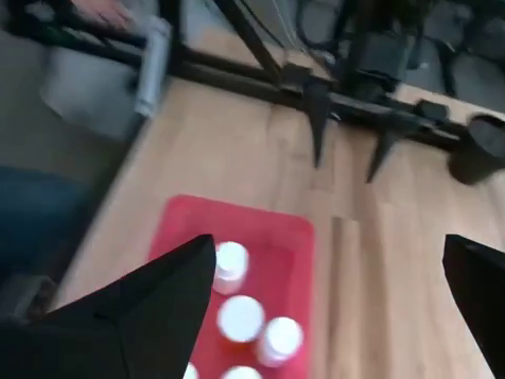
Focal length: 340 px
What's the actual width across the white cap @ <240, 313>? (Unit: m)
I'd put it at 0.047 m.
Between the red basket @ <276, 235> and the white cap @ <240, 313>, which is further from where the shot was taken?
Farther: the red basket
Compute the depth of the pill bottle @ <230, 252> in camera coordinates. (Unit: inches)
Estimated at 15.3 in.
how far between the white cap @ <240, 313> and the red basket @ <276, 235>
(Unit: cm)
It comes to 14.1 cm.
